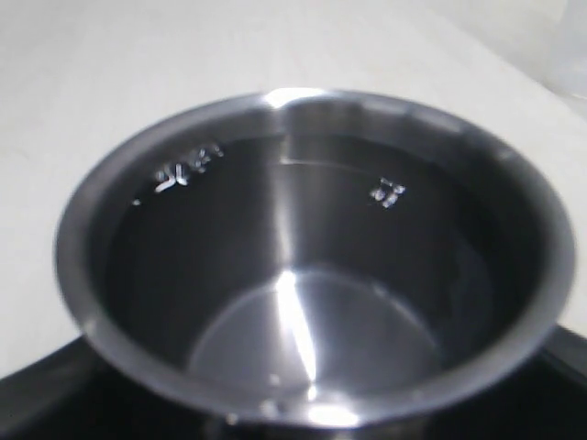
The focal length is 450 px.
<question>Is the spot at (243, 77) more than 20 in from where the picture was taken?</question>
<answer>Nope</answer>
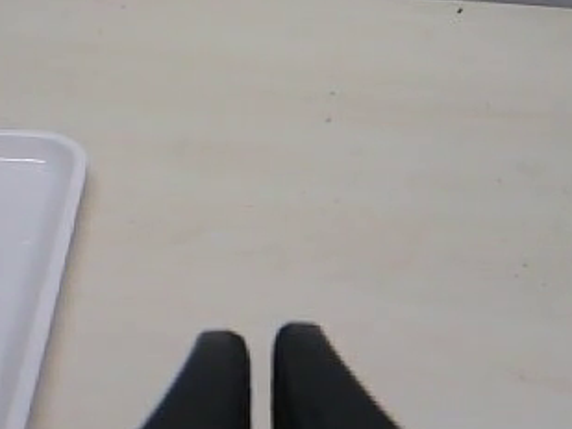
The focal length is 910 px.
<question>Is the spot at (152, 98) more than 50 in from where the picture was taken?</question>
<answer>Nope</answer>
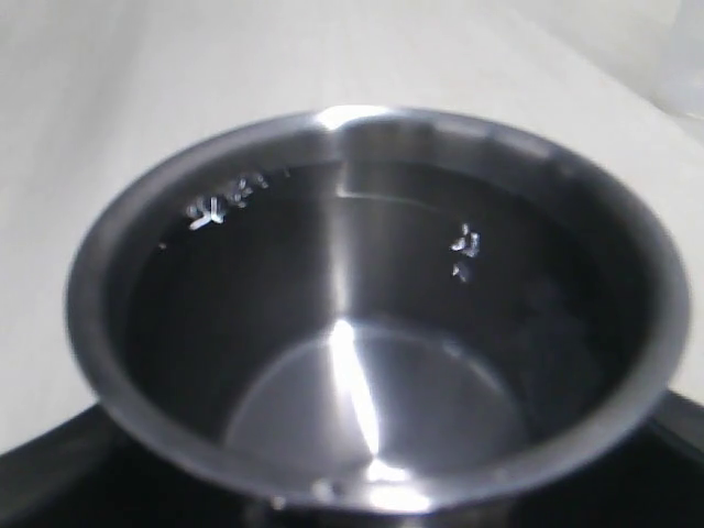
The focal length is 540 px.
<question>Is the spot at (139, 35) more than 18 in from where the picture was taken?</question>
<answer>Nope</answer>
